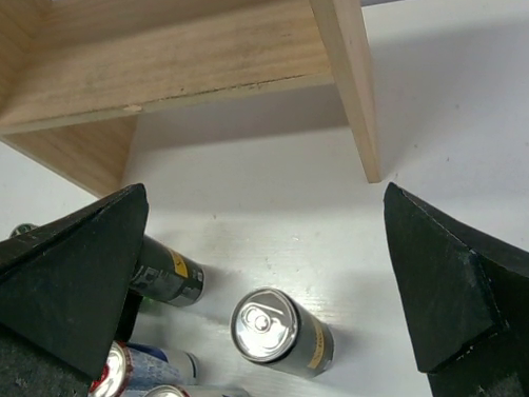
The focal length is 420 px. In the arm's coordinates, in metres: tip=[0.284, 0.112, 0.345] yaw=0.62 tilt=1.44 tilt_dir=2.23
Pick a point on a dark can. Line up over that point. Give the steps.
Dark can: at (275, 328)
Going straight down, the gripper lands at: (386, 326)
Gap right in the picture ≈ -0.065 m
Gap up in the picture ≈ -0.017 m
Picture right, in the arm's axes = (cos(yaw), sin(yaw)) = (cos(0.62), sin(0.62)) = (0.814, 0.581)
Picture up, in the arm's axes = (-sin(yaw), cos(yaw)) = (-0.581, 0.814)
Move = gap right * picture right + gap up * picture up = -0.065 * (0.814, 0.581) + (-0.017) * (-0.581, 0.814) = (-0.043, -0.052) m
New position = tip + move = (0.284, 0.112) + (-0.043, -0.052) = (0.241, 0.060) m
Length of the move = sqrt((-0.043)^2 + (-0.052)^2) = 0.067 m
Already lined up (within 0.02 m)? 0.067 >= 0.02, so no
